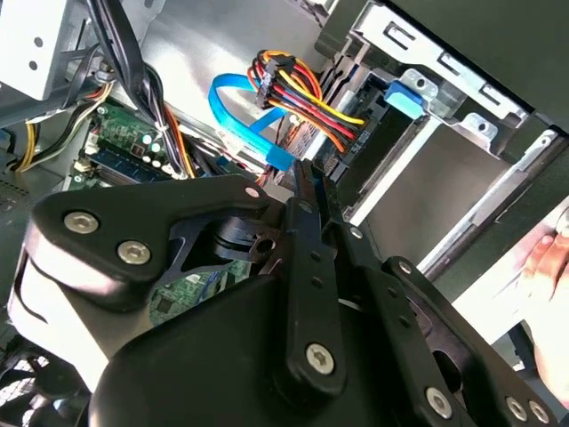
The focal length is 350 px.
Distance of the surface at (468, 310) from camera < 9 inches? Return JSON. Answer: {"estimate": false}
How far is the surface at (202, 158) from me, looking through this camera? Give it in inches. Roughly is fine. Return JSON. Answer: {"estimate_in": 10}
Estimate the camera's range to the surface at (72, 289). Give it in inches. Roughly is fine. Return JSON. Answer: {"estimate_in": 3}
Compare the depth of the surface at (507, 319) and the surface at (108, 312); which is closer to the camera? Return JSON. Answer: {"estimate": "surface at (108, 312)"}
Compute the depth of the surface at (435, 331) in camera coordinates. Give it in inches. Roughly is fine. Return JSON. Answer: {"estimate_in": 4}
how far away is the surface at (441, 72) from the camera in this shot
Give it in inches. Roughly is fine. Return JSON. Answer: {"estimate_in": 5}
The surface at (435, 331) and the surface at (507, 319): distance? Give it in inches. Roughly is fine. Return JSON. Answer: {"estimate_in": 16}
